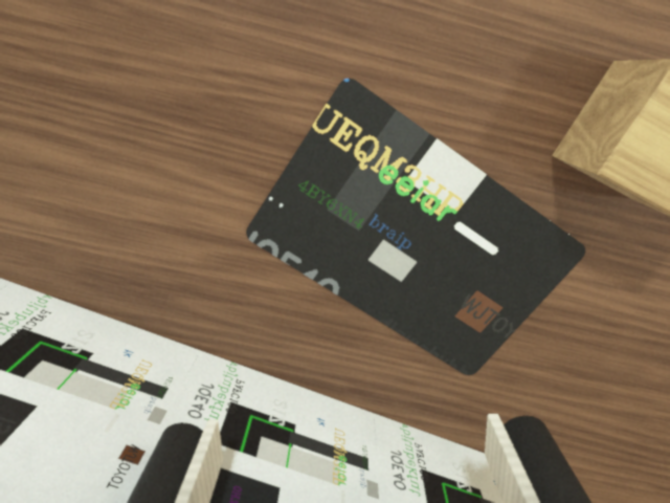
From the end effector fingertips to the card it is 5.9 centimeters.
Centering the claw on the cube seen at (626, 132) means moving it 5.9 centimeters right and 6.6 centimeters up.
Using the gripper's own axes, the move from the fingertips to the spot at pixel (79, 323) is 8.1 centimeters left, 0.8 centimeters up and 3.8 centimeters forward.
